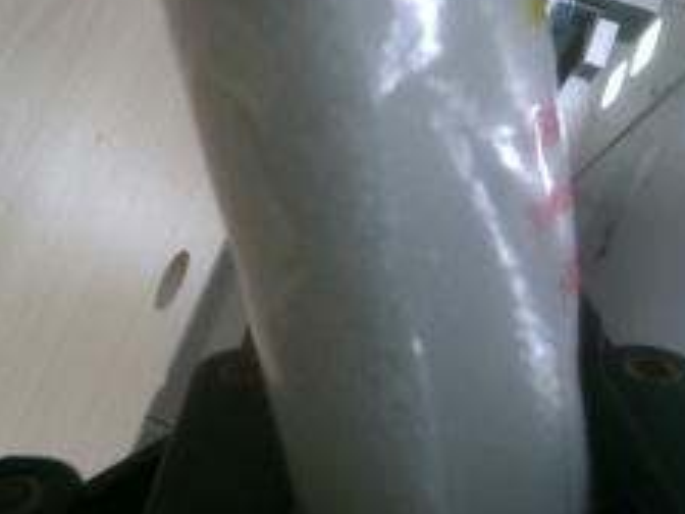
### What's the camera depth reading for pixel (448, 234) in meters? Just the number.
0.058

### Could you work out the distance between the bag at pixel (420, 234) and pixel (292, 481) in meters? Just the number.
0.028

### From where the camera sits, does the bag at pixel (420, 234) lie nearer than pixel (16, 47)?
yes

